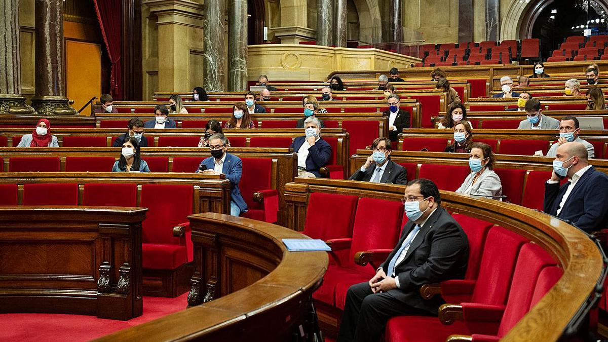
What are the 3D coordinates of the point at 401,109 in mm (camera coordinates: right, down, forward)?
(1069, -672, 6969)

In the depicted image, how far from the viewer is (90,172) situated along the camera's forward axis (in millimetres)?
4555

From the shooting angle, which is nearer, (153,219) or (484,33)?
(153,219)

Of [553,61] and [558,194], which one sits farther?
[553,61]

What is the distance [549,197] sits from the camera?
12.0 ft

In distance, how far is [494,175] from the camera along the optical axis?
13.3 feet

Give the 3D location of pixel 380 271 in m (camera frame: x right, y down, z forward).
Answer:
(0.35, 0.46, 2.90)

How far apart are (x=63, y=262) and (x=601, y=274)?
3.28 m

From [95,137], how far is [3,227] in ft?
9.84

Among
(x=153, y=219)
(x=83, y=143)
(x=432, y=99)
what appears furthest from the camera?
(x=432, y=99)

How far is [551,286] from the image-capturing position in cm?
174

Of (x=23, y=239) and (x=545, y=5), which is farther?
(x=545, y=5)

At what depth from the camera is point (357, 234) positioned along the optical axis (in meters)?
3.54

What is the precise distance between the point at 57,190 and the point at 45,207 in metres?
0.65

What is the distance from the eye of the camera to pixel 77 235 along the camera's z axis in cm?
384

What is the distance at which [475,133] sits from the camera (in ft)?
18.2

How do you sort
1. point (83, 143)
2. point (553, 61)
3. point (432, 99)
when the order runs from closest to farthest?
point (83, 143)
point (432, 99)
point (553, 61)

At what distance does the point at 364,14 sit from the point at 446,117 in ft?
41.9

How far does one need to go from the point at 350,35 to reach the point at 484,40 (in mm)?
3792

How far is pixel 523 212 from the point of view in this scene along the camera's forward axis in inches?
95.1

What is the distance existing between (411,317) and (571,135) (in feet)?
7.66

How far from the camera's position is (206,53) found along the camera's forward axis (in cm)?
1131

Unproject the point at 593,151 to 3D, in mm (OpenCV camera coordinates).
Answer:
(2029, -135, 4461)
